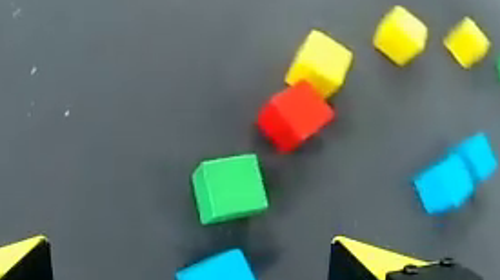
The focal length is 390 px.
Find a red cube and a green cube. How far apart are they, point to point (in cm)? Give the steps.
Red cube: at (295, 113), depth ≈ 21.5 cm
Green cube: at (226, 184), depth ≈ 18.8 cm
Difference in the image plane ≈ 5.3 cm
Depth difference = 21.5 - 18.8 = 2.7 cm
Total distance = √(difference in the image plane² + depth difference²) = √(5.3² + 2.7²) = 5.9 cm
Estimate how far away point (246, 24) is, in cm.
27.1
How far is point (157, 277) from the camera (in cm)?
18.8
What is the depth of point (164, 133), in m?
0.224
